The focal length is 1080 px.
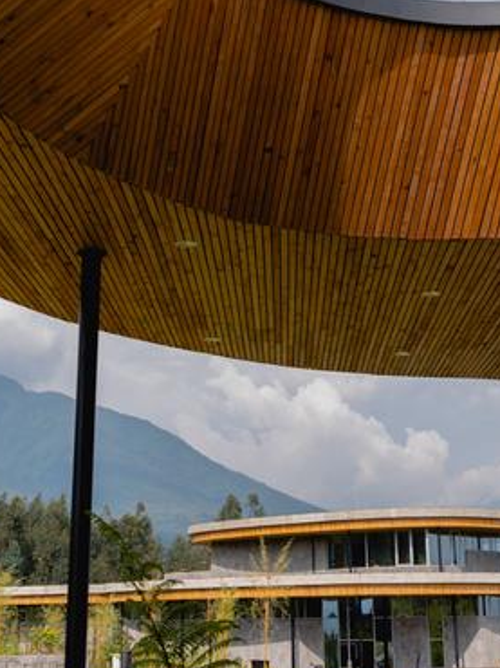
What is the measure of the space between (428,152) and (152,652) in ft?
15.5

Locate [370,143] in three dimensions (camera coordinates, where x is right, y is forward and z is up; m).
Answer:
(0.97, 8.57, 1.54)

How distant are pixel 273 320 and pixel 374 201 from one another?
3014 mm

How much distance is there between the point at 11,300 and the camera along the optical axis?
1159cm

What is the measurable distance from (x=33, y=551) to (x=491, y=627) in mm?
38993

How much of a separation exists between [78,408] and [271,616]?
22982 millimetres

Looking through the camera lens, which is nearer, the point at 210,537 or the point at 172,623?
the point at 172,623

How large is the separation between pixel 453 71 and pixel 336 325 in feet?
12.8

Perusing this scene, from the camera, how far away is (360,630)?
96.6 ft

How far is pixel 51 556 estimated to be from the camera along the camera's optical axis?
211 ft

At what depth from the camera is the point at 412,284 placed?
10.0m

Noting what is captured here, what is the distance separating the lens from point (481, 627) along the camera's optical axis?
1123 inches

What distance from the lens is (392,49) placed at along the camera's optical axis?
8.26 metres

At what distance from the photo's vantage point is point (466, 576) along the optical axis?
27857mm

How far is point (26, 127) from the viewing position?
727 cm

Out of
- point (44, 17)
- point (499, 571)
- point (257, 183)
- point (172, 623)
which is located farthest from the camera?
point (499, 571)

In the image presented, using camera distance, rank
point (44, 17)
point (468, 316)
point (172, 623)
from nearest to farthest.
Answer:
1. point (172, 623)
2. point (44, 17)
3. point (468, 316)

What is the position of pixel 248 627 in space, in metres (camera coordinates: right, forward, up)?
(-0.03, 32.10, -8.36)

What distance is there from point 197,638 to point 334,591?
77.4ft

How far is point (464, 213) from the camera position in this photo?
875 centimetres

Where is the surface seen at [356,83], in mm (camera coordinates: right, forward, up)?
(845, 8400, 1982)

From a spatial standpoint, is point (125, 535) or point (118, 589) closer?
point (125, 535)

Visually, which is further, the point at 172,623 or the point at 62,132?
the point at 62,132
